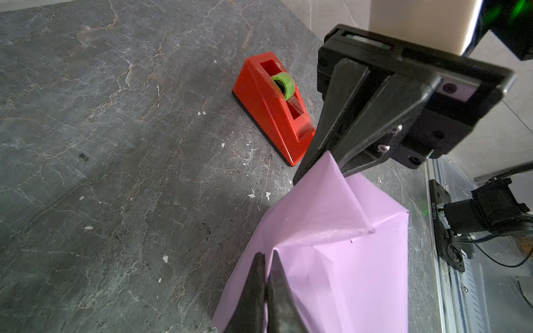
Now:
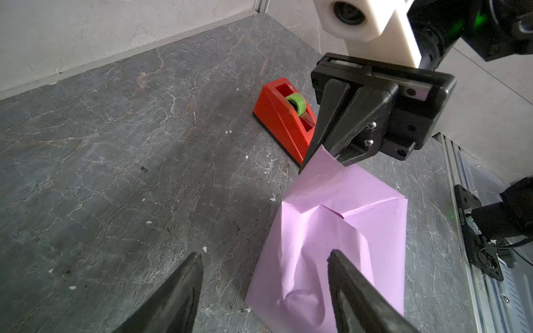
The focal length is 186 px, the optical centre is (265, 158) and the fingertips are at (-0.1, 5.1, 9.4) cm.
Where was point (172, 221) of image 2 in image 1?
[123, 225]
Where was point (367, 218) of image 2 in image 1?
[371, 239]
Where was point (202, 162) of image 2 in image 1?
[166, 150]
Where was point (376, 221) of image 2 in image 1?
[379, 242]
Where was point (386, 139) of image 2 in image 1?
[402, 144]
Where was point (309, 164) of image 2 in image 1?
[309, 173]
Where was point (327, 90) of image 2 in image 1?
[337, 74]
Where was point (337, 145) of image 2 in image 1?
[351, 152]
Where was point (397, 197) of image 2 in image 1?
[400, 212]
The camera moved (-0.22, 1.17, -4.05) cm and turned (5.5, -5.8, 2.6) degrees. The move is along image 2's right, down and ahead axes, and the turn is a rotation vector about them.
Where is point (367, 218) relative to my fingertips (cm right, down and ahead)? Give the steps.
Same point in image 1: (371, 239)
Lens distortion: small
With the camera's turn undone = (371, 239) rotated by (-5.5, 5.8, -2.6) degrees = (408, 262)
Disparity in y = 262 - 218 = 44 px
Pixels from centre = 262 - 158 = 104 px
Depth = (focal length · move down - pixels from centre · move ahead) / disparity = (186 · 1.17 - 104 · (-4.05)) / 44 = (217.62 - (-421.2)) / 44 = 638.82 / 44 = 14.5 cm
Right of the camera ≈ 7.9 cm
Down from the camera ≈ 4.4 cm
From the fingertips = (right, down, depth) - fingertips = (7.9, 4.4, 14.5) - (-0.1, 5.1, 9.4) = (8.0, -0.7, 5.1) cm
Between the fingers? no
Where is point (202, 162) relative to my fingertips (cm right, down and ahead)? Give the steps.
Same point in image 1: (166, 150)
Lens distortion: small
With the camera's turn undone = (166, 150) rotated by (-5.5, 5.8, -2.6) degrees = (189, 172)
Disparity in x = 189 - 202 = -13 px
Pixels from centre = 189 - 265 = -76 px
Depth = (focal length · move right - pixels from centre · move ahead) / disparity = (186 · (-0.22) - (-76) · (-4.05)) / (-13) = (-40.92 - 307.8) / (-13) = -348.72 / (-13) = 26.8 cm
Right of the camera = (x - centre x) · depth / focal length = (202 - 265) · 26.8 / 186 = -9.1 cm
Down from the camera = (y - centre y) · depth / focal length = (162 - 158) · 26.8 / 186 = 0.6 cm
From the fingertips = (right, down, depth) - fingertips = (-9.1, 0.6, 26.8) - (-0.1, 5.1, 9.4) = (-9.0, -4.5, 17.4) cm
Between the fingers? no
